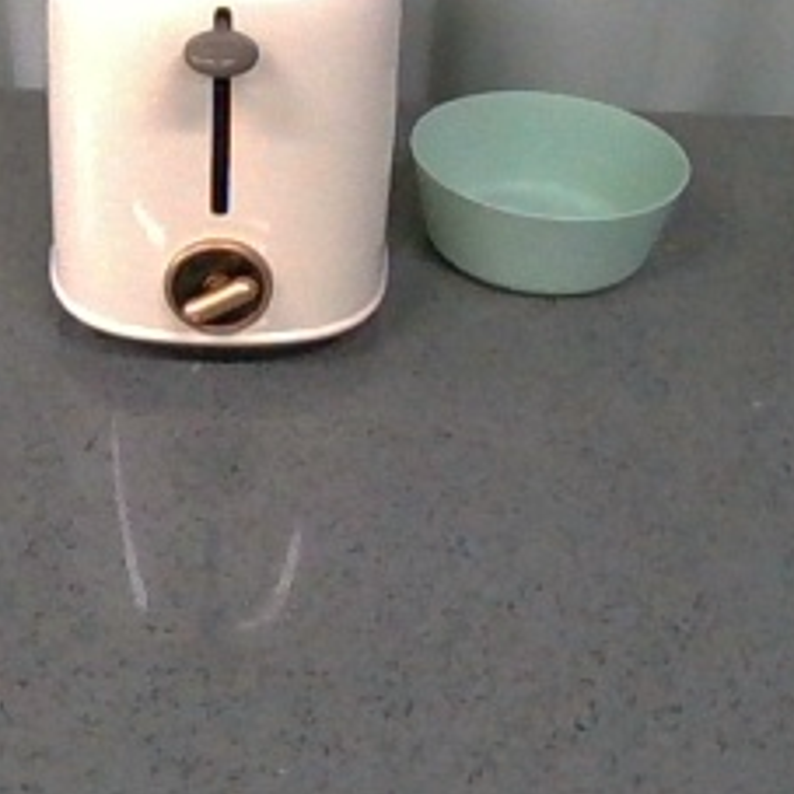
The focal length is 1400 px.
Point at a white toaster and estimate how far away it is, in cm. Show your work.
Position in the image: (222, 50)
Opposite edges: (50, 78), (393, 78)
Span in the image = 393 - 50 = 343 px
Real span ≈ 12.0 cm
Depth = focal length · real span / span in the image = 1400 · 12.0 / 343 = 49.0 cm
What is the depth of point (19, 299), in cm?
58.6
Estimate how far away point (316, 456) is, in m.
0.499
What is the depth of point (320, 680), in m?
0.407
